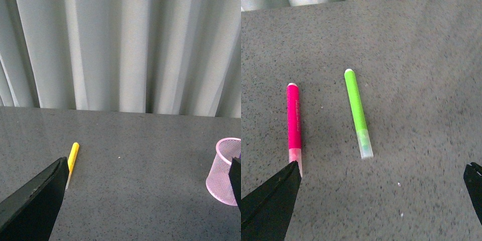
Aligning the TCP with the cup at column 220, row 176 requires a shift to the right.
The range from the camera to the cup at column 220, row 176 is 363 mm.
